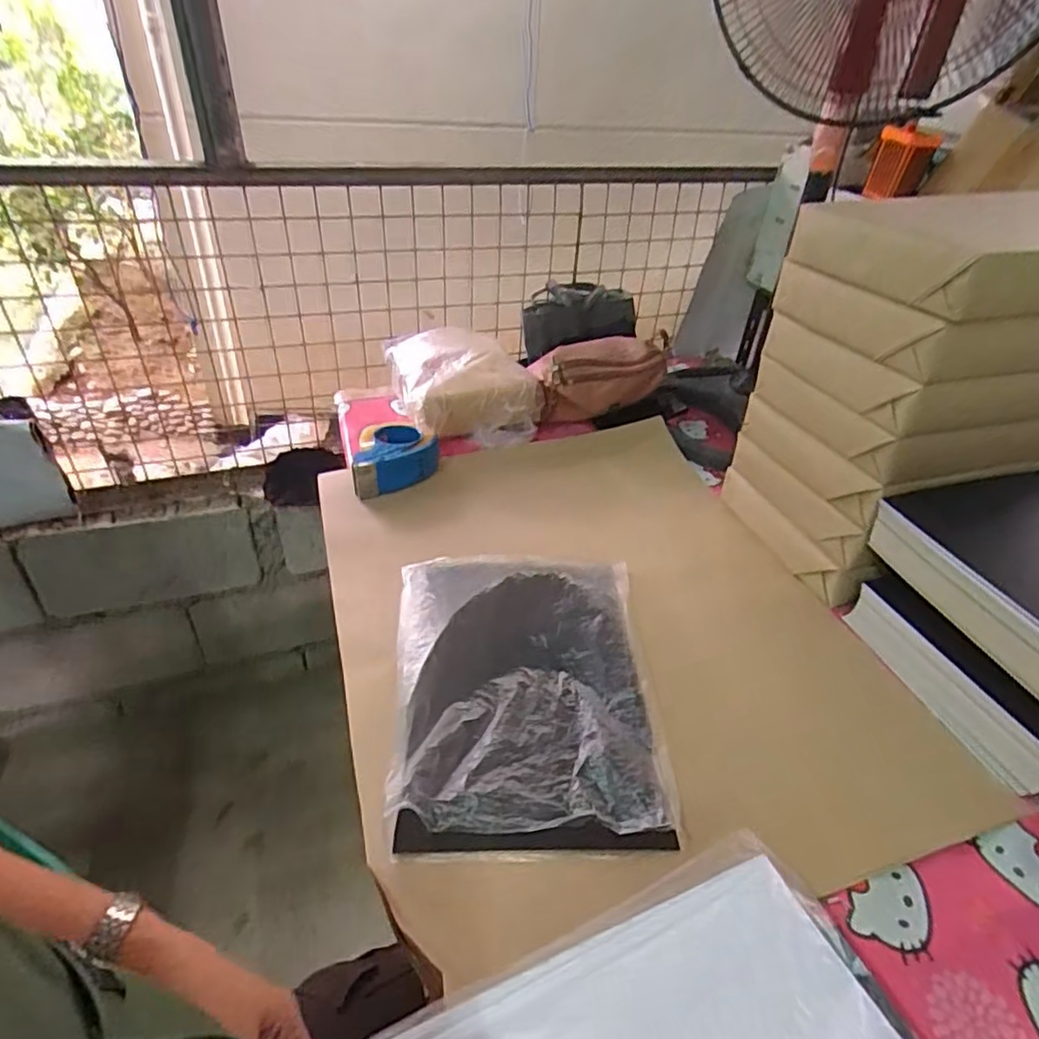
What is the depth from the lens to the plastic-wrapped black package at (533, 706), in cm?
67.4
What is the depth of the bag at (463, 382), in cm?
115.3
